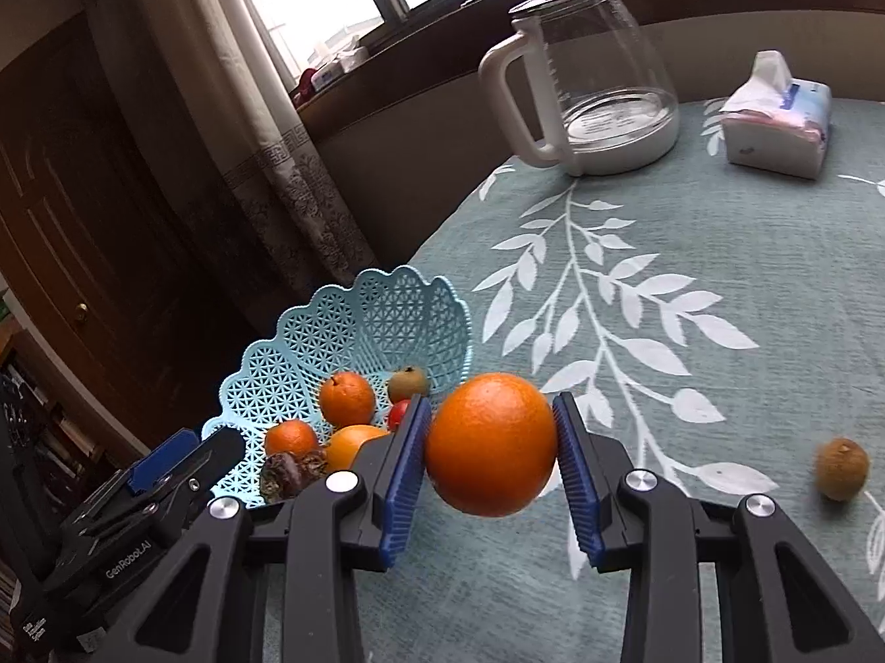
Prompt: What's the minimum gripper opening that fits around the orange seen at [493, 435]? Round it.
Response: About 3 centimetres.

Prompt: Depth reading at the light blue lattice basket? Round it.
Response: About 31 centimetres.

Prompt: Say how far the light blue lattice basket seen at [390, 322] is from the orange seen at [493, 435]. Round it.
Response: About 22 centimetres.

